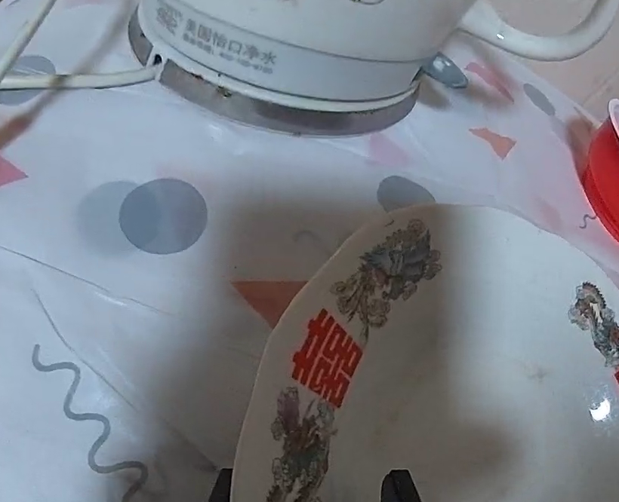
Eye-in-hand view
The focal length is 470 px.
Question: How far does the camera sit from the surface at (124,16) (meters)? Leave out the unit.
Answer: 0.206

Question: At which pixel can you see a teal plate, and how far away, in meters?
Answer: can't see any teal plate

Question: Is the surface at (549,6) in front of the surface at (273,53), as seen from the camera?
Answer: no

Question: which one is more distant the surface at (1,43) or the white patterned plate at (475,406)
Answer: surface at (1,43)

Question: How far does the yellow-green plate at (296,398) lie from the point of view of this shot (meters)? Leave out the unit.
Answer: not visible

